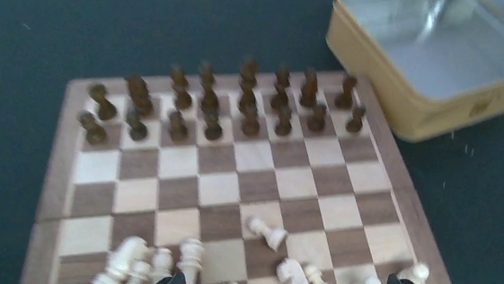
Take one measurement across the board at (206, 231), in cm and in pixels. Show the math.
Actual span: about 28.9 cm
Endpoints: (31, 234), (429, 228)
Span in pixels = sqrt((429 - 31)^2 + (234 - 228)^2) = 398 px
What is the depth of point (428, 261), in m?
0.26
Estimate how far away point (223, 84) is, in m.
0.34
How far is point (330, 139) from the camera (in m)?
0.31
